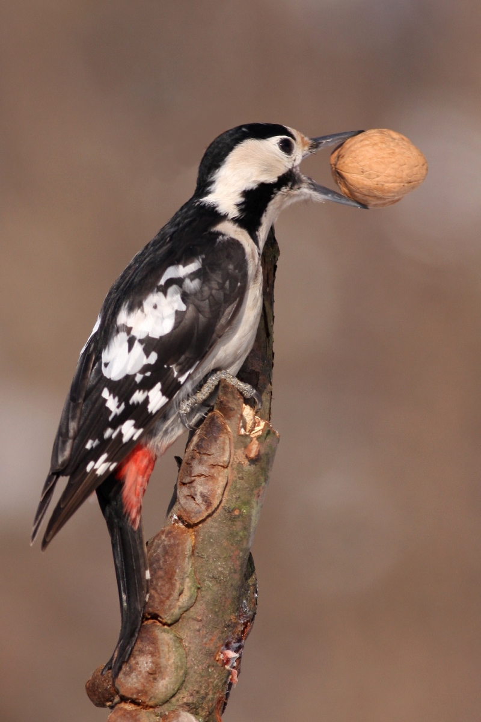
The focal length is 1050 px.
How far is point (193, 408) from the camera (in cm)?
42.1
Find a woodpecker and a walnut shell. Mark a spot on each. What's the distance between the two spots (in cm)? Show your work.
Woodpecker: at (174, 339), depth ≈ 40.8 cm
Walnut shell: at (378, 167), depth ≈ 42.9 cm
Difference across the image ≈ 10.8 cm
Depth difference = 42.9 - 40.8 = 2.1 cm
Distance = √(difference across the image² + depth difference²) = √(10.8² + 2.1²) = 11.0 cm
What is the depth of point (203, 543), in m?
0.379
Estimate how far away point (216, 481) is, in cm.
38.0
